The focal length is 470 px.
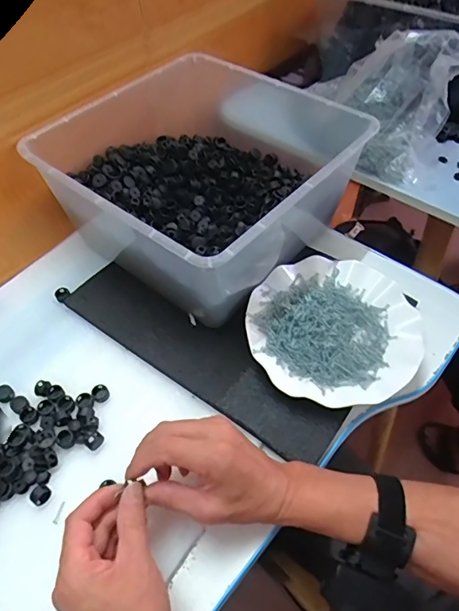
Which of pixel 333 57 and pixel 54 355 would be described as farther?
pixel 333 57

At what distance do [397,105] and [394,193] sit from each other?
0.106 metres

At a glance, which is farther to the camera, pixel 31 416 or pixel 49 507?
pixel 31 416

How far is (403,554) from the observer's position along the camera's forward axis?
0.364 m

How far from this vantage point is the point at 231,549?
0.405m

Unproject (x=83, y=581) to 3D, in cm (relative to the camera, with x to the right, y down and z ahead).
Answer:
(-10.1, 19.2, 32.4)

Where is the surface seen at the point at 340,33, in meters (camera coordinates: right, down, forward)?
(0.182, -0.447, 0.765)

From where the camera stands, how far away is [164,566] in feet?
1.303

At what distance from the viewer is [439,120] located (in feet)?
1.970

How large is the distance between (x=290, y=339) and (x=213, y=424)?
143 millimetres

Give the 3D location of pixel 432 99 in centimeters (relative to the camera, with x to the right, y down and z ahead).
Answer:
(25.3, -25.7, 58.0)

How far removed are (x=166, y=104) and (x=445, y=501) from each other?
582 mm

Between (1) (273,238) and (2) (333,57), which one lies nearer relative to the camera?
(1) (273,238)

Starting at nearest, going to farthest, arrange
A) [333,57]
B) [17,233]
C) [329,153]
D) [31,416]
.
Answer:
[31,416] → [17,233] → [329,153] → [333,57]

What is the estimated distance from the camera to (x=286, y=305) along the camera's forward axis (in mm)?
514

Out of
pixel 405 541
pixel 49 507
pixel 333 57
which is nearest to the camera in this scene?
pixel 405 541

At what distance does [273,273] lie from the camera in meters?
0.545

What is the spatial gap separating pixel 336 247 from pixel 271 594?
0.731 metres

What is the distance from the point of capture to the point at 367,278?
54.5cm

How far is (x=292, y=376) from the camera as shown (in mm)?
472

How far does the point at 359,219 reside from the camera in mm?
1643

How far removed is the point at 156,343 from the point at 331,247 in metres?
0.270

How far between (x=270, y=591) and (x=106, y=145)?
34.88 inches
